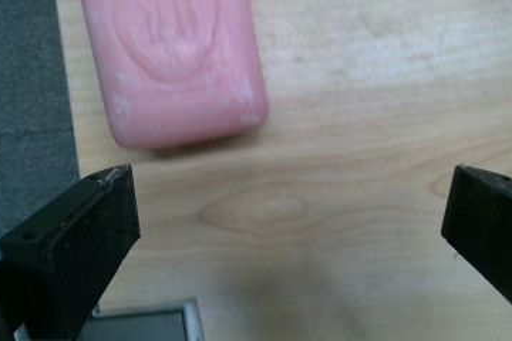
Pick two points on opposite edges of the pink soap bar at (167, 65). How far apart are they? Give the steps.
Physical size ≈ 4.9 cm
Edge pixels: (99, 78), (256, 50)
Apparent size = √((256 - 99)² + (78 - 50)²) = 159 px
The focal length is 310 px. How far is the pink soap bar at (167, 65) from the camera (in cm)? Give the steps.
Distance from the camera = focal length · physical size / apparent size = 310 · 4.9 / 159 = 9.6 cm
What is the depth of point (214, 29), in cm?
9.2
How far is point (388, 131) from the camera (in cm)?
12.7
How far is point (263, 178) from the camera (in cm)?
12.9
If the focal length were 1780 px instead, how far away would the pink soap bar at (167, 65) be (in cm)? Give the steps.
Distance from the camera = focal length · physical size / apparent size = 1780 · 4.9 / 159 = 54.9 cm
